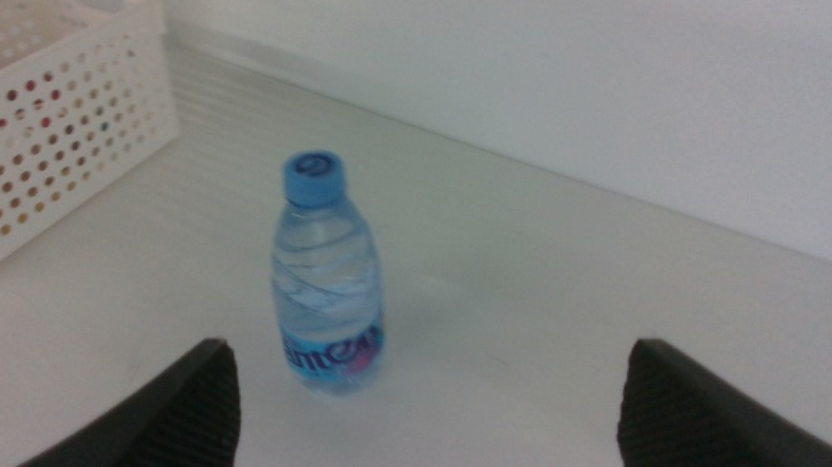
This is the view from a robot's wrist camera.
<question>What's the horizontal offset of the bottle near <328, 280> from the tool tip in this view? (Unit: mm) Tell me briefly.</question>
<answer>That's 43 mm to the left.</answer>
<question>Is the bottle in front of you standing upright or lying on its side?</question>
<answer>Standing upright</answer>
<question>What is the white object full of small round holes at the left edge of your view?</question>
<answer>A perforated plastic basket</answer>
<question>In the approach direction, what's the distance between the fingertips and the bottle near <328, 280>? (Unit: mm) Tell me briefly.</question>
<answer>Around 210 mm forward.</answer>
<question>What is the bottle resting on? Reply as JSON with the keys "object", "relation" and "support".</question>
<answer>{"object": "bottle", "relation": "on", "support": "white surface"}</answer>
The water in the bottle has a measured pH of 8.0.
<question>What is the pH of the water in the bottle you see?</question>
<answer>8.0</answer>
